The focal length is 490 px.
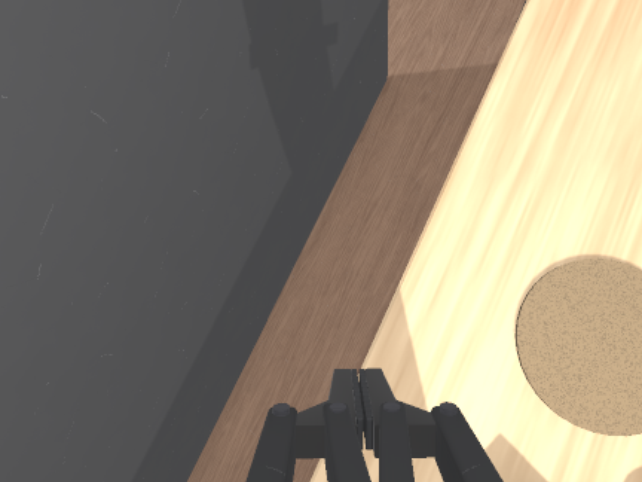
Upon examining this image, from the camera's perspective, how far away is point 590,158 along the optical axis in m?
0.304

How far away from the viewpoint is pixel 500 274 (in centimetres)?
29.7

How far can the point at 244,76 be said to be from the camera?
591 millimetres

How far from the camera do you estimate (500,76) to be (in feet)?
1.055

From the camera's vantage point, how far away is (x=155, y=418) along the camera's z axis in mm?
825

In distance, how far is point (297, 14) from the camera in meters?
0.649

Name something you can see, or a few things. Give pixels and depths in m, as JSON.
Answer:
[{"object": "coaster", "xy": [607, 347], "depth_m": 0.278}]

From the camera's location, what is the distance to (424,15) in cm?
136.0

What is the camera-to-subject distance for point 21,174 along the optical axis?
0.357 metres
